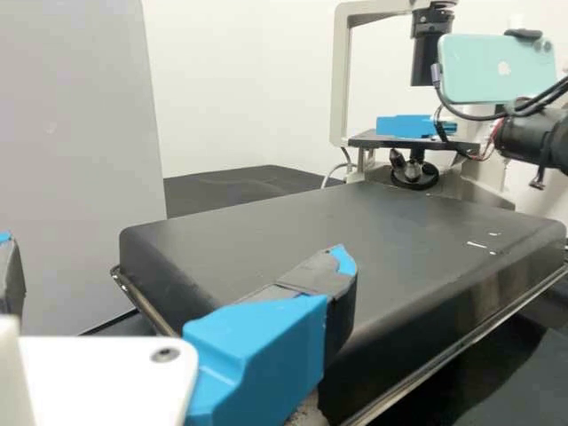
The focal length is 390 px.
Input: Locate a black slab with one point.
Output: <399, 240>
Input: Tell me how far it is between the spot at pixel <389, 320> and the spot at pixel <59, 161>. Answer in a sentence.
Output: The distance separating the spot at pixel <389, 320> and the spot at pixel <59, 161> is roughly 34.2 centimeters.
